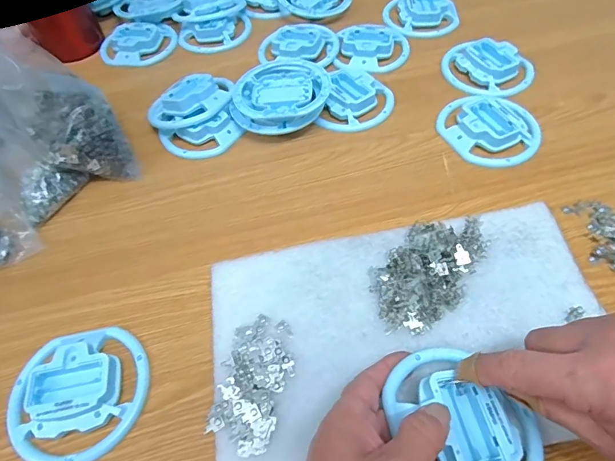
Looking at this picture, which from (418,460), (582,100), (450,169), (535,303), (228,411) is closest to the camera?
(418,460)

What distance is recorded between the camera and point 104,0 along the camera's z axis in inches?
25.19

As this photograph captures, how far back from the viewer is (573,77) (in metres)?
0.51

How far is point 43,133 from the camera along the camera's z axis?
42.7cm

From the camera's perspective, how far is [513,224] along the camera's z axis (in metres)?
0.38

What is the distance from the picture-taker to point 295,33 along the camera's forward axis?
1.813 feet

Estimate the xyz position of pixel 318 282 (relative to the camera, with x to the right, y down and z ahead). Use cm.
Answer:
(0.9, 4.4, 35.9)

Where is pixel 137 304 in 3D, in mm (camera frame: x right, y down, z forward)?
(-149, 65, 370)

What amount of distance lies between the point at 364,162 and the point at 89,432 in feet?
1.11

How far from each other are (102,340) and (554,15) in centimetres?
70.6

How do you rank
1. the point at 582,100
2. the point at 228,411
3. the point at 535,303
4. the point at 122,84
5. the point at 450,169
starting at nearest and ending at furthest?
the point at 228,411 < the point at 535,303 < the point at 450,169 < the point at 582,100 < the point at 122,84

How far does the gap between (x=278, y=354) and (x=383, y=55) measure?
0.40 metres

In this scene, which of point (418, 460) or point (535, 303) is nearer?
point (418, 460)

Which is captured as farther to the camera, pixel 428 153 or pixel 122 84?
pixel 122 84

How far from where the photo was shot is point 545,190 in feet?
1.36

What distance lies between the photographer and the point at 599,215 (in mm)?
391

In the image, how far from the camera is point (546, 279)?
1.148 ft

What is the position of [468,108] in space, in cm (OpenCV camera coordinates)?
(17.3, -13.1, 45.3)

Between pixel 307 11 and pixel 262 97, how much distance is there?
21.1 cm

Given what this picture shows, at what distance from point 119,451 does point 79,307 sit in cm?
13.1

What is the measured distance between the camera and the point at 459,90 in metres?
0.50

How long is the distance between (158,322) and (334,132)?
0.884ft

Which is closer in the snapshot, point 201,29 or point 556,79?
point 556,79
